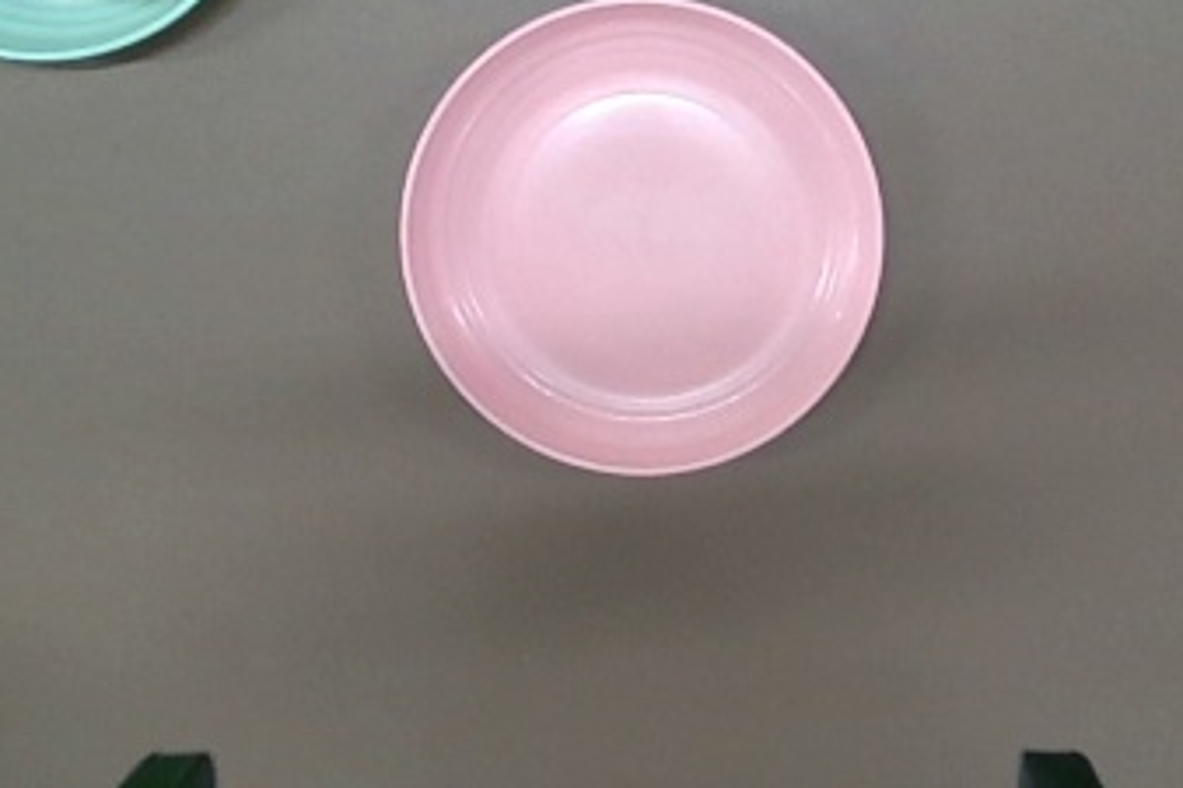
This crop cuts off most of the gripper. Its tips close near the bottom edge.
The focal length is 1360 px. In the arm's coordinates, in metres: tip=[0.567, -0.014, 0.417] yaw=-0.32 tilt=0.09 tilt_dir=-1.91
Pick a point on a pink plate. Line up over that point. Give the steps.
Pink plate: at (638, 204)
Going straight down, the gripper lands at: (685, 241)
Error right in the picture: about -0.019 m
Error up in the picture: about 0.016 m
Picture right, in the arm's axes = (cos(yaw), sin(yaw)) = (cos(-0.32), sin(-0.32)) = (0.949, -0.315)
Picture up, in the arm's axes = (-sin(yaw), cos(yaw)) = (0.315, 0.949)
Move = error right * picture right + error up * picture up = -0.019 * (0.949, -0.315) + 0.016 * (0.315, 0.949) = (-0.013, 0.021) m
New position = tip + move = (0.567, -0.014) + (-0.013, 0.021) = (0.554, 0.007) m
Distance to move = sqrt((-0.013)^2 + 0.021^2) = 0.025 m
Lined up before moving (within 0.02 m)? 0.025 >= 0.02, so no
